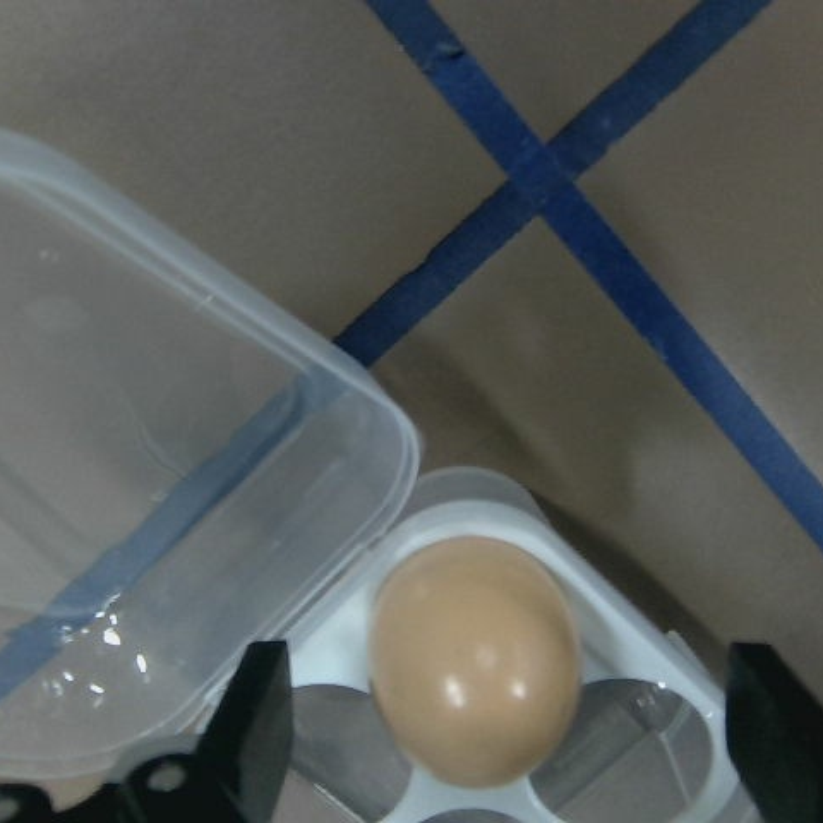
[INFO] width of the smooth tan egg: 3.8 centimetres.
